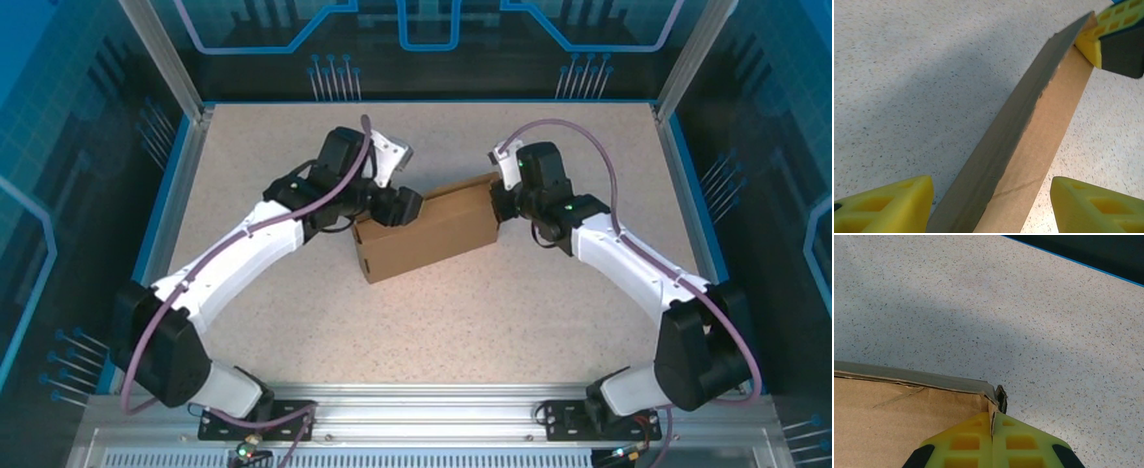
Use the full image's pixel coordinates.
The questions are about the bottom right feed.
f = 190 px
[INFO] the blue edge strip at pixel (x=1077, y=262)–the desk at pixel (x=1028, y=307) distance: 6.8 inches
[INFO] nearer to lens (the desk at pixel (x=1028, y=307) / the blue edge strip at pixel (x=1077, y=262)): the desk
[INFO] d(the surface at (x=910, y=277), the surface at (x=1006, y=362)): 9.5 inches
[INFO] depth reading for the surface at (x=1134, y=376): 11.5 inches
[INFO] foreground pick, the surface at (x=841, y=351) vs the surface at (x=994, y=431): the surface at (x=994, y=431)
